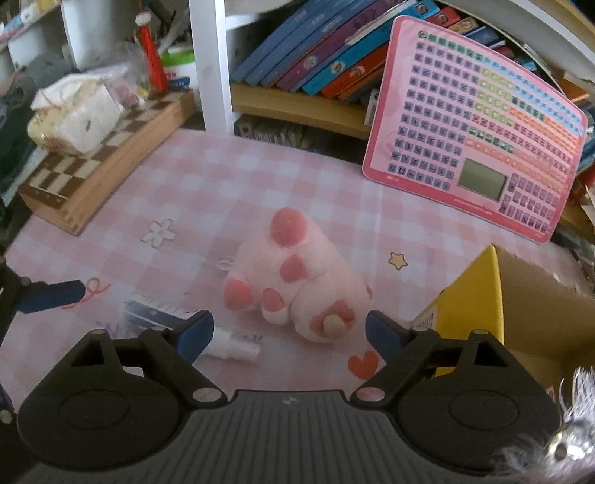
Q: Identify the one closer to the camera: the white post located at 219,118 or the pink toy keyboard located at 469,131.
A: The pink toy keyboard
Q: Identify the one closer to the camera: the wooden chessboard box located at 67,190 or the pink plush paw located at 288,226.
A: The pink plush paw
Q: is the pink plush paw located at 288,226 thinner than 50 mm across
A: Yes
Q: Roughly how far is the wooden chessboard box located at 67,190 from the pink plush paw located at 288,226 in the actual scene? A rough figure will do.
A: 26 cm
